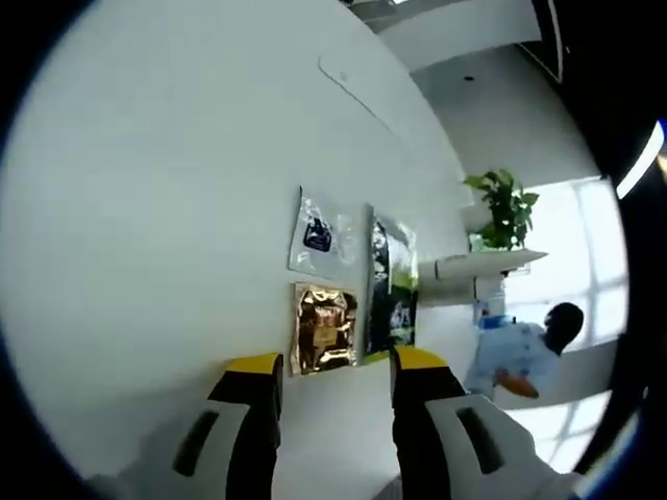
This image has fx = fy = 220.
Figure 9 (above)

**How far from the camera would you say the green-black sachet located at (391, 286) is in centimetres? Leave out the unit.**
22.1

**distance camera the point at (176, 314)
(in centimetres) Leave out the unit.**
8.3

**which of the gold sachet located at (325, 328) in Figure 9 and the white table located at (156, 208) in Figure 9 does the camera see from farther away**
gold sachet

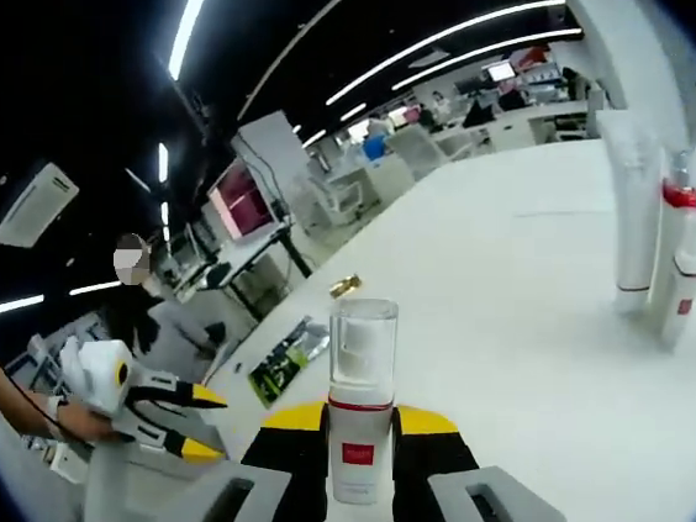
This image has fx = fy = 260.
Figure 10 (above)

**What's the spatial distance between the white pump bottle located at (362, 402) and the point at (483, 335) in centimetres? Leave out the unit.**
20.1

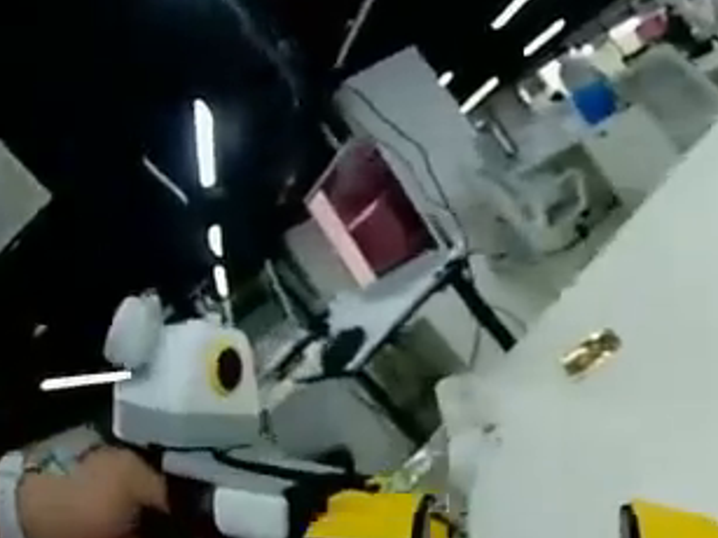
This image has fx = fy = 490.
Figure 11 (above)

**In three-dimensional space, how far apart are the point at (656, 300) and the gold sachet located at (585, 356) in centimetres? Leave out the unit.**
9.5

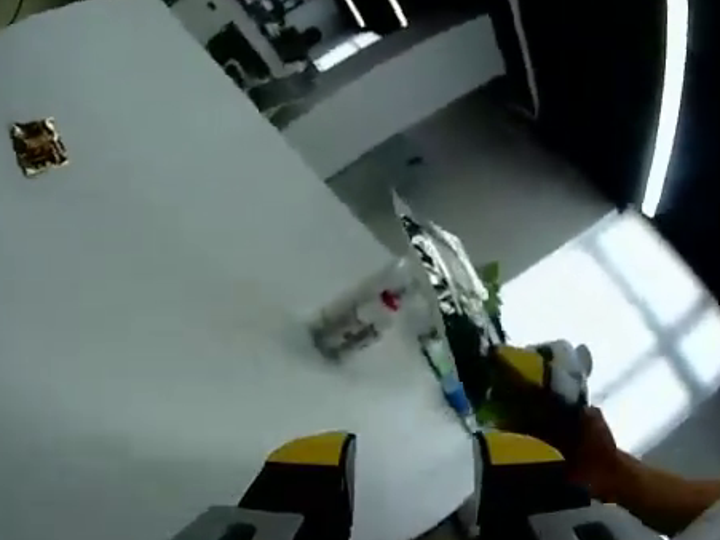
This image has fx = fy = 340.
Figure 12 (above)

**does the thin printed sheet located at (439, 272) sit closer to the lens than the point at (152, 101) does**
Yes

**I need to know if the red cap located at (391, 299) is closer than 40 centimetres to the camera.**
No

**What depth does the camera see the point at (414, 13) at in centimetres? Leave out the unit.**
370.0

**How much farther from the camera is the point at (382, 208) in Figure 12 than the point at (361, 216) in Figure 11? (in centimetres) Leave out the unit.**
251.7

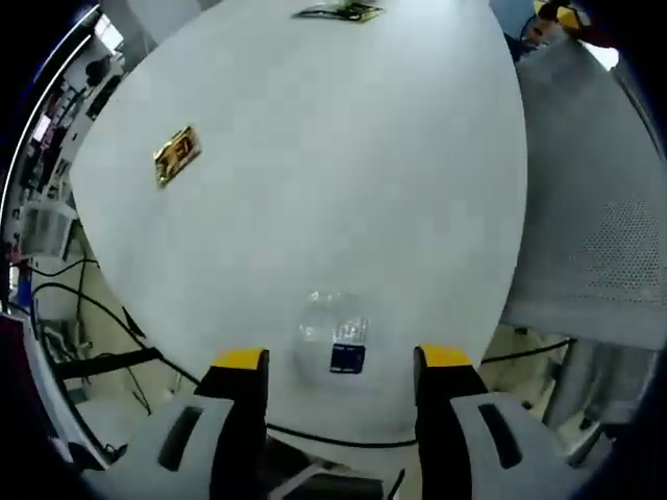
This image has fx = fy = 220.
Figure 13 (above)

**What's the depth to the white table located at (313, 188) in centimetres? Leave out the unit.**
15.7

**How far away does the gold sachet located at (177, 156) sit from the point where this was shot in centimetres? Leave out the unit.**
17.6

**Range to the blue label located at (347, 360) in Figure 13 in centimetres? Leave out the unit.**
13.3

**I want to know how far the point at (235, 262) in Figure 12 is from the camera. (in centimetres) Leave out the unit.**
43.9

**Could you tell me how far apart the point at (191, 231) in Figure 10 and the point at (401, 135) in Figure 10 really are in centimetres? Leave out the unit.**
155.4

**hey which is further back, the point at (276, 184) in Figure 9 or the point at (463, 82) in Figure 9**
point at (463, 82) in Figure 9

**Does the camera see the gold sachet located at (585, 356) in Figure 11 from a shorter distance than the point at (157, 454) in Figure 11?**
No

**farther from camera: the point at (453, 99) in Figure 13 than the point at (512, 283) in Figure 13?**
Yes

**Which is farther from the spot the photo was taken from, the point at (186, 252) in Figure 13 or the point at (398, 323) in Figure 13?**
point at (186, 252) in Figure 13

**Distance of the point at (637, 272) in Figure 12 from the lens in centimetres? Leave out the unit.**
200.2

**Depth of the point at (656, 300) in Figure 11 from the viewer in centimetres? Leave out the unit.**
43.1

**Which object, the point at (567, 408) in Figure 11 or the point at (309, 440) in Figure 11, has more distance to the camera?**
point at (309, 440) in Figure 11

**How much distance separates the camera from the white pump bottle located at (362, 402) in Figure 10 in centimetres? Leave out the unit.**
9.2

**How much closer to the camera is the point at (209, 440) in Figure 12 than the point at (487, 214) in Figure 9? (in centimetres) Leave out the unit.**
52.1

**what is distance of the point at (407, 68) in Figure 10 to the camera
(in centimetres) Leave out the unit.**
402.3

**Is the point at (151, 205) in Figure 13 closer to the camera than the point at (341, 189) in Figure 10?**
Yes

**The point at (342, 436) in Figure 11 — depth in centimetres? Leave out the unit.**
172.5

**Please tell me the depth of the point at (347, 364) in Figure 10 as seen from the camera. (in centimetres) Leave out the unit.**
9.5

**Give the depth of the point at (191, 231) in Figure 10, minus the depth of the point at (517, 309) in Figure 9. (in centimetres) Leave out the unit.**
-31.3

